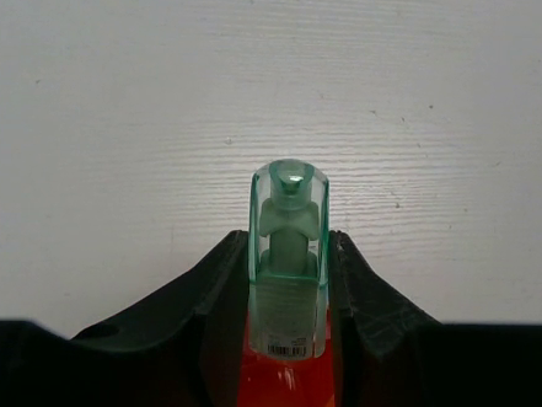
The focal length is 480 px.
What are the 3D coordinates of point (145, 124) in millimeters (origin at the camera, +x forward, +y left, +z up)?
(297, 76, 48)

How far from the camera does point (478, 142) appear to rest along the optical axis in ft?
0.97

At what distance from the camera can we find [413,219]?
29.2cm

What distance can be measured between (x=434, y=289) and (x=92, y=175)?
0.710ft

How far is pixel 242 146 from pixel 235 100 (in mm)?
30

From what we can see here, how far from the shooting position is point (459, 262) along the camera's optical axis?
0.29m

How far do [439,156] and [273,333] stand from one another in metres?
0.19

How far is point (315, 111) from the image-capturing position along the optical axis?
29.8 cm

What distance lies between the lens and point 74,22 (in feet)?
1.00

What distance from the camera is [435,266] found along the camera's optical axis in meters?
0.29

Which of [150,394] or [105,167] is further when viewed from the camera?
[105,167]

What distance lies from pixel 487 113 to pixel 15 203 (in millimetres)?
294

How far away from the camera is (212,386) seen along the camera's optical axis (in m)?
0.09

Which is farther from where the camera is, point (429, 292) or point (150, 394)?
point (429, 292)

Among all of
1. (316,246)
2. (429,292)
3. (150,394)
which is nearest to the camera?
(150,394)

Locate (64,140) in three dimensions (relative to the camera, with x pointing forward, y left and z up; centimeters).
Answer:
(29.7, 12.3, 3.8)

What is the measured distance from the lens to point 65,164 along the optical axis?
0.969ft

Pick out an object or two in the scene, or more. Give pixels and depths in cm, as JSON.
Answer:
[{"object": "pale green tube", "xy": [288, 257], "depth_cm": 14.3}]
